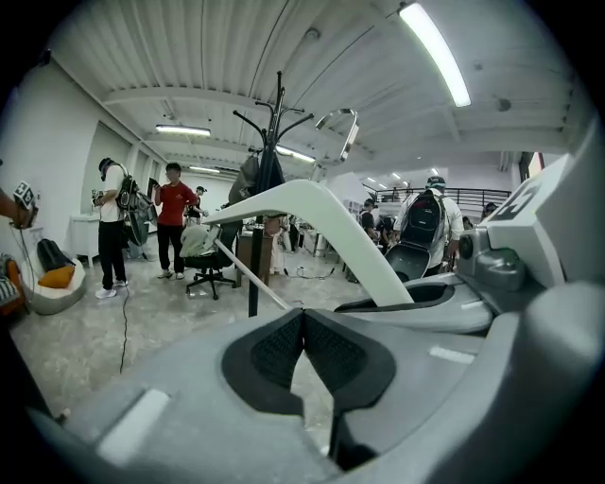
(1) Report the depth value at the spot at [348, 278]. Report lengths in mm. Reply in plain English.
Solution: The spot at [348, 278] is at a depth of 2922 millimeters.
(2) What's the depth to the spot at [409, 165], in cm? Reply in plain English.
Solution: The range from the camera to the spot at [409, 165] is 295.4 centimeters.
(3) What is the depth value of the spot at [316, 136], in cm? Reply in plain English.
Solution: Seen from the camera, the spot at [316, 136] lies at a depth of 277.4 centimeters.
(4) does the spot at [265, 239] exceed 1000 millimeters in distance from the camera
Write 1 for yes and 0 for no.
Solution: 1
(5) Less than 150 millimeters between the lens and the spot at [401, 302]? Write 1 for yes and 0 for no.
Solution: 1
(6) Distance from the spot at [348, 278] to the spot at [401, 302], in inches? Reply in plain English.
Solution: The Euclidean distance from the spot at [401, 302] to the spot at [348, 278] measures 121.0 inches.
